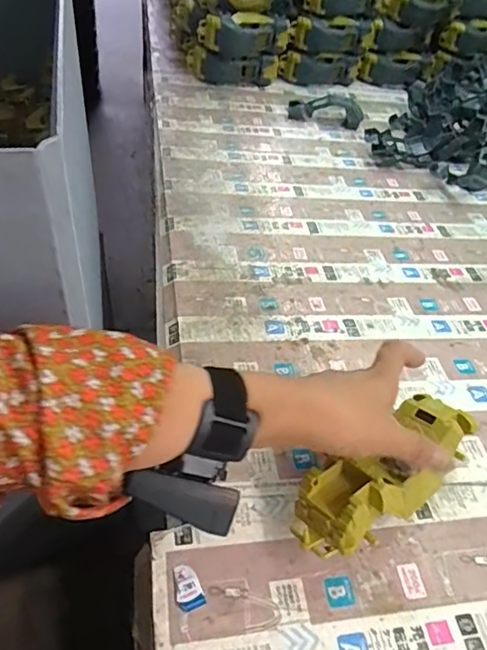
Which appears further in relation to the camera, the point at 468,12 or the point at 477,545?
the point at 468,12

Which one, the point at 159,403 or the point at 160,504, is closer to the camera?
the point at 159,403

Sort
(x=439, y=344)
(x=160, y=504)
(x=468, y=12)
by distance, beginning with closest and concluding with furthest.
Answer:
(x=160, y=504)
(x=439, y=344)
(x=468, y=12)

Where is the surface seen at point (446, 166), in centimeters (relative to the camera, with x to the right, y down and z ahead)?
(32.1, -25.0, 81.5)

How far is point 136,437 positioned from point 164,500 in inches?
2.50

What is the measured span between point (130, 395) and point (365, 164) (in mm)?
700

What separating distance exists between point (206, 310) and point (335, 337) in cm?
14.0

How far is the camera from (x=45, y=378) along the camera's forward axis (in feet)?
0.843

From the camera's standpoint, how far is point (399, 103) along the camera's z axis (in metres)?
1.056

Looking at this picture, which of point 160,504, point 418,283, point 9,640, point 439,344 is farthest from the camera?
point 418,283

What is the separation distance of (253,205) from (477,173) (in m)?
0.397

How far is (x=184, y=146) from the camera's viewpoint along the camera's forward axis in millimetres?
827

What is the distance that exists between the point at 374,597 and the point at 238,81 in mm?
959

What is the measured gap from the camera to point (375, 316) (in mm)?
577

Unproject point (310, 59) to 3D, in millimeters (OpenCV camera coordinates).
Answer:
(138, -548, 1064)

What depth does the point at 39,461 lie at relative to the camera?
253mm

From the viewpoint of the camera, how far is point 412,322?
0.575m

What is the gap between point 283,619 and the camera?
34.7 centimetres

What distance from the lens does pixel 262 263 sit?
62.6cm

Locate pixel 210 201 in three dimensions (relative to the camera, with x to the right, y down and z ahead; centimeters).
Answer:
(-4.5, -17.1, 71.4)

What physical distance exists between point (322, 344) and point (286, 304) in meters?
0.067

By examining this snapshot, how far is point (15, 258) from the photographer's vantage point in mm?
345
